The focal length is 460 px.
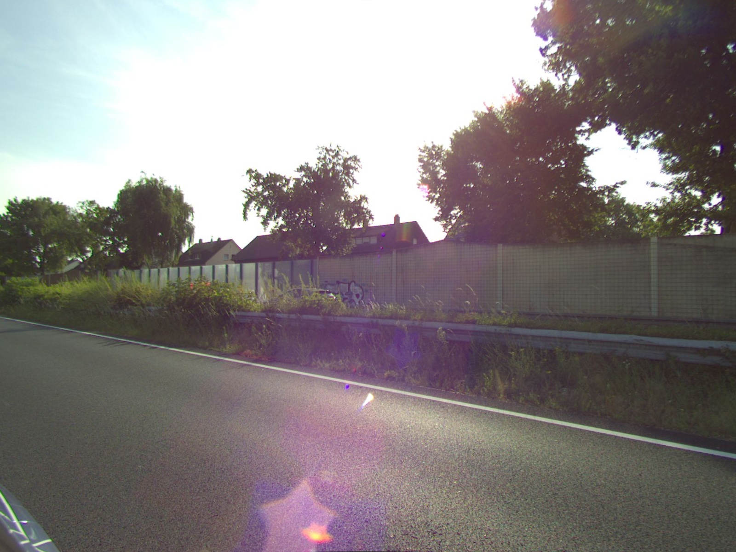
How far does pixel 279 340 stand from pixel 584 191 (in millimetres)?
18257

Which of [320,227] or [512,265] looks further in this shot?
[320,227]

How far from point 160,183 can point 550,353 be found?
54.8 meters

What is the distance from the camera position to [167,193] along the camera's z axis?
5371 centimetres

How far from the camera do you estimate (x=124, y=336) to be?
45.4ft

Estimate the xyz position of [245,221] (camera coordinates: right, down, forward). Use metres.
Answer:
(-9.41, -4.04, 35.22)

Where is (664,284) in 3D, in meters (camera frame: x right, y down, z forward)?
(10.74, 0.30, 16.57)

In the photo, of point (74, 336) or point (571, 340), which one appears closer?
point (571, 340)

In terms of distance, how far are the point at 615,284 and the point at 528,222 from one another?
7.85m

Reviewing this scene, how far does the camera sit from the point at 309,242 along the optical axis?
121ft

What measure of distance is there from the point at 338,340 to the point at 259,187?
27998 millimetres

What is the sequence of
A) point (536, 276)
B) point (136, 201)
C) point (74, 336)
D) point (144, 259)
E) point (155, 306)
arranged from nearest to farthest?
point (74, 336), point (155, 306), point (536, 276), point (136, 201), point (144, 259)

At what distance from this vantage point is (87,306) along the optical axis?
60.3 feet

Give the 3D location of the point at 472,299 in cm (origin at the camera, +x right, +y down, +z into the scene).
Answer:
(491, 107, 2151)

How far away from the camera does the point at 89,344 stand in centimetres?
1179

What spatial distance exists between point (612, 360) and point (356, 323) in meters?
4.78

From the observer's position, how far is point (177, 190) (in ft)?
190

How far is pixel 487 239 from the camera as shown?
80.0 feet

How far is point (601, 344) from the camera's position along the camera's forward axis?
6.63 metres

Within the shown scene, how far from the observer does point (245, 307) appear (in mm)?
12248

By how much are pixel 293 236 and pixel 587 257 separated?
929 inches

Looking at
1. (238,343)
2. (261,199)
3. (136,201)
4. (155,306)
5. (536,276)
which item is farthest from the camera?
(136,201)

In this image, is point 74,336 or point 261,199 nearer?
point 74,336
